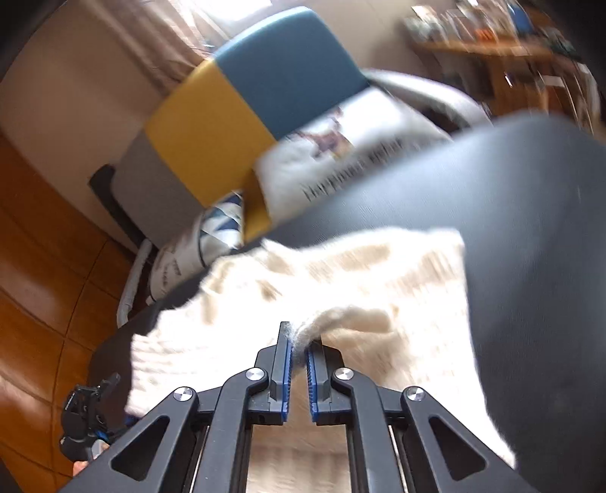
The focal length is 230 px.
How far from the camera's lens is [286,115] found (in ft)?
2.088

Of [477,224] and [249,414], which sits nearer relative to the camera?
[249,414]

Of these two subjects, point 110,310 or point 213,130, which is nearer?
point 213,130

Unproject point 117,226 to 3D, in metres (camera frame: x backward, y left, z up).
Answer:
(-1.177, 1.183, 0.250)

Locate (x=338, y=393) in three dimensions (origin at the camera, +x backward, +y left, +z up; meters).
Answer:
(-0.073, -0.014, -0.046)

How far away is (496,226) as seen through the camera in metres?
0.154

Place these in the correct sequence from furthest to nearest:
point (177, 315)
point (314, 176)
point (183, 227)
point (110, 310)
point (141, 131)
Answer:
point (110, 310) > point (183, 227) > point (141, 131) > point (314, 176) > point (177, 315)

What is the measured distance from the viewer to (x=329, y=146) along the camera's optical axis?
1.718 ft

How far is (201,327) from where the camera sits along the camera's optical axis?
0.915 feet

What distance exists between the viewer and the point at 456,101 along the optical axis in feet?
0.918

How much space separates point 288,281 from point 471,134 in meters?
0.321

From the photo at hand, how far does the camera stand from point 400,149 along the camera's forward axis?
0.463 meters

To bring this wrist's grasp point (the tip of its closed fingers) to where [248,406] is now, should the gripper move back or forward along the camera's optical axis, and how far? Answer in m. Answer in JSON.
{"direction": "back", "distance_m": 0.064}

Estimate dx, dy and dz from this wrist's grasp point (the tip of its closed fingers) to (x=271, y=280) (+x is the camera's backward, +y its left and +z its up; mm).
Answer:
(-126, 30, 20)

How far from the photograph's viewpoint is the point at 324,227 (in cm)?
27.9

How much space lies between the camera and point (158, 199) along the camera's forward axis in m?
0.817

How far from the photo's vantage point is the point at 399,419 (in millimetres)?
61

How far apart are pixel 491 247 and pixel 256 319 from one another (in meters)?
0.239

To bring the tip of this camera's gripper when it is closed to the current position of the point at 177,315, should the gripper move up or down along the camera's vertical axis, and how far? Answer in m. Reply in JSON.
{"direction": "down", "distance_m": 0.044}

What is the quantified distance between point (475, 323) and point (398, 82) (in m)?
0.611

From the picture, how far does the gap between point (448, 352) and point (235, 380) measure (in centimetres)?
13.9

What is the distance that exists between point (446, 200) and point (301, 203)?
0.397 metres

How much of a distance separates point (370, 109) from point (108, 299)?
5.254ft

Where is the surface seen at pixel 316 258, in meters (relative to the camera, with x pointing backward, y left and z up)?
(-0.230, -0.018, 0.006)

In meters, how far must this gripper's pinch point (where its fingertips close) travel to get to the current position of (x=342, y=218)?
0.177

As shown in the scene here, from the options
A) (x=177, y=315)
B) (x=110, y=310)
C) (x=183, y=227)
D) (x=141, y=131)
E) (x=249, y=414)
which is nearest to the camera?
(x=249, y=414)
